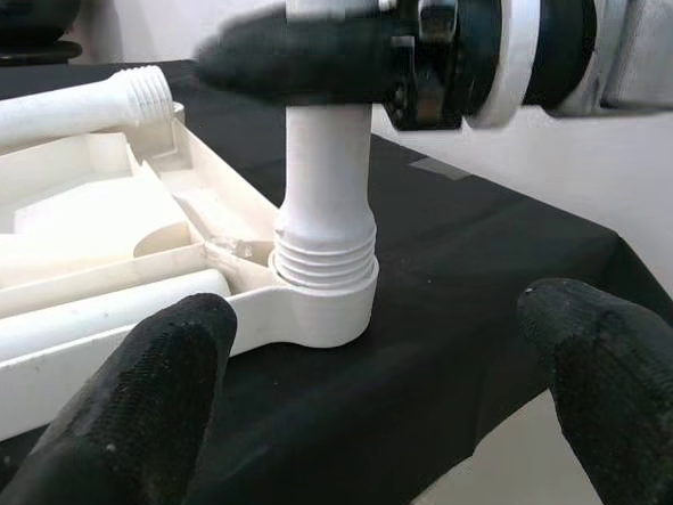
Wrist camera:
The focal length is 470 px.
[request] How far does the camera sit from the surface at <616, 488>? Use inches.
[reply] 2.7 inches
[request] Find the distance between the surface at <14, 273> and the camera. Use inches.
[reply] 9.1 inches
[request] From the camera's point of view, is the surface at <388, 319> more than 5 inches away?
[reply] Yes
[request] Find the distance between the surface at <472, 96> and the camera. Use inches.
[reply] 6.0 inches
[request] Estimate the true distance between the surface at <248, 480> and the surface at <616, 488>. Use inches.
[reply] 5.2 inches
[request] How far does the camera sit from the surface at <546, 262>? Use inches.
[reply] 12.2 inches
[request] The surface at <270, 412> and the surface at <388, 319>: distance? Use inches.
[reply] 3.2 inches
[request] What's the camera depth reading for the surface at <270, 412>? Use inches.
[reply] 7.3 inches
